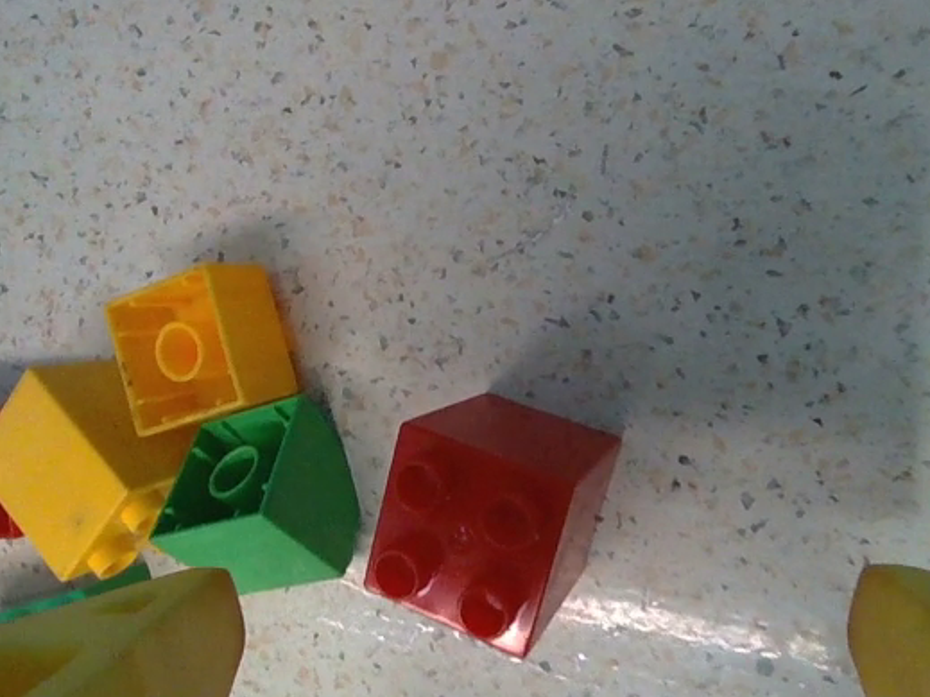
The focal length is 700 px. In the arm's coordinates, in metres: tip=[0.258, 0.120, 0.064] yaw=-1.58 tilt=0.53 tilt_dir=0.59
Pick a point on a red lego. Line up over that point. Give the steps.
Red lego: pixel (497, 481)
Going straight down, the gripper lands at: (608, 523)
Offset right in the picture ≈ -0.014 m
Offset up in the picture ≈ 0.012 m
Picture right, in the arm's axes = (cos(yaw), sin(yaw)) = (cos(-1.58), sin(-1.58)) = (-0.009, -1.000)
Picture up, in the arm's axes = (-sin(yaw), cos(yaw)) = (1.000, -0.009)
Move = offset right · picture right + offset up · picture up = -0.014 · (-0.009, -1.000) + 0.012 · (1.000, -0.009) = (0.012, 0.014) m
Goal = tip + move = (0.258, 0.120) + (0.012, 0.014) = (0.270, 0.134) m
Length of the move = √(0.012² + 0.014²) = 0.018 m
Lined up before the move (within 0.02 m)? 0.018 < 0.02, so yes
